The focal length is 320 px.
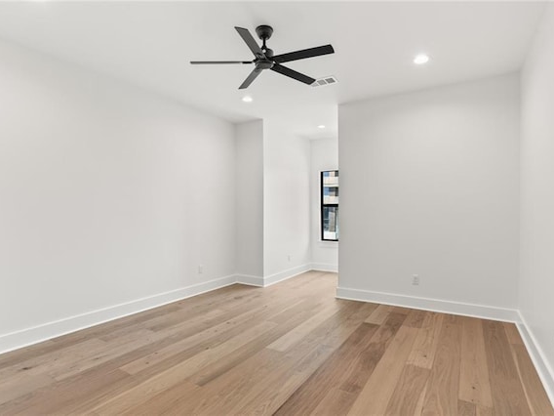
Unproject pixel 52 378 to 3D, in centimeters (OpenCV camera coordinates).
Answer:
(-169, 128, 244)

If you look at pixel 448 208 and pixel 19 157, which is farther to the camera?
pixel 448 208

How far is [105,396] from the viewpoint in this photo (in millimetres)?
2185

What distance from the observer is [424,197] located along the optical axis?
13.4 feet

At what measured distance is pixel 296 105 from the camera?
4745 millimetres

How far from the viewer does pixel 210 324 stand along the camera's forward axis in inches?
141

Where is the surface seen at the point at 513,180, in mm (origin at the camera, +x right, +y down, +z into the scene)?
(2639, -310, 3603)

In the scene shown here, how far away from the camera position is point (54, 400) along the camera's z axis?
2151 mm

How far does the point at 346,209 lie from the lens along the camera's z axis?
463 centimetres

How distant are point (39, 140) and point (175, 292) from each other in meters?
2.46

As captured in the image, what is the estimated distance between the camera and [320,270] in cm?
688

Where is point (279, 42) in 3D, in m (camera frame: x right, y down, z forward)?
(0.02, -1.50, 2.93)

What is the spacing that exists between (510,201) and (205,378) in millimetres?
3625

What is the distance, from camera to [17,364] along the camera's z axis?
264cm

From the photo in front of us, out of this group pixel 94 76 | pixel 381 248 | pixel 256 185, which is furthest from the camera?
pixel 256 185

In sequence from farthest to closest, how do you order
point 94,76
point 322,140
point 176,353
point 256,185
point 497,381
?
point 322,140 > point 256,185 > point 94,76 > point 176,353 > point 497,381

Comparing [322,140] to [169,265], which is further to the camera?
[322,140]

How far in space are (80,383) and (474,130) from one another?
15.0 ft

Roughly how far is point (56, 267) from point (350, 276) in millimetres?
3536

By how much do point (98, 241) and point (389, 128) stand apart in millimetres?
3845

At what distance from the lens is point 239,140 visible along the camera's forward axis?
570 centimetres

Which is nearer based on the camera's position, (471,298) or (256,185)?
(471,298)

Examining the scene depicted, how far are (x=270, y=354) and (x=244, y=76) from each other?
2926 millimetres
